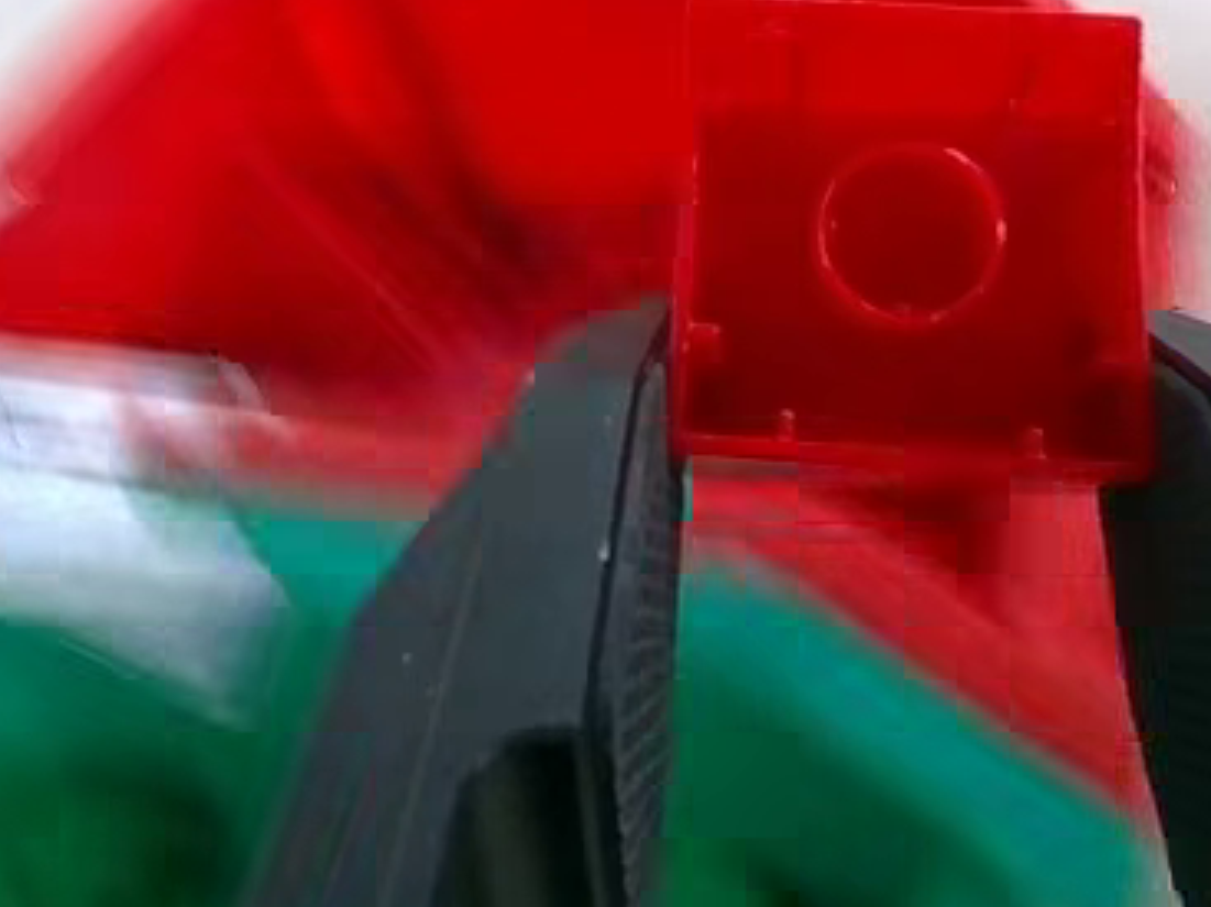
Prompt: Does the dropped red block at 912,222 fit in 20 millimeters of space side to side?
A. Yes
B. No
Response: B. No

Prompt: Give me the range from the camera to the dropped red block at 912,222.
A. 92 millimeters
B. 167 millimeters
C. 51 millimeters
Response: A. 92 millimeters

